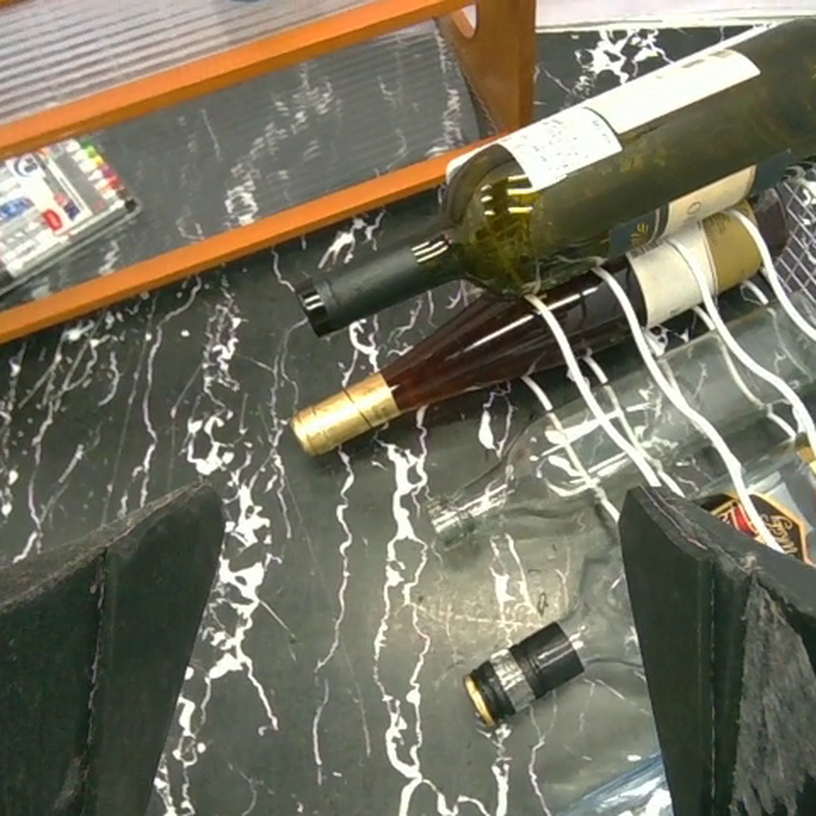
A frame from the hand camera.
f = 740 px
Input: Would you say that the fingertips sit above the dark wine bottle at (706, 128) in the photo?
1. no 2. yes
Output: 1
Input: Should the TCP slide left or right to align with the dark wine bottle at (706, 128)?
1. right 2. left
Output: 1
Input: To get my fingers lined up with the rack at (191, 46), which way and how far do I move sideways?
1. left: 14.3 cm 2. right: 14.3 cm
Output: 1
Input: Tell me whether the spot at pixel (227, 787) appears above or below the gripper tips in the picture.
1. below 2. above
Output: 1
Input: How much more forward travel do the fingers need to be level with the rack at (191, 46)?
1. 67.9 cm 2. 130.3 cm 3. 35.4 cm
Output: 3
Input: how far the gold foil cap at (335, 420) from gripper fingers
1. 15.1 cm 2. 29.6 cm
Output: 2
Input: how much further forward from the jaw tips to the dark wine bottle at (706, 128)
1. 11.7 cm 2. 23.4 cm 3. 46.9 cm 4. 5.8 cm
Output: 2
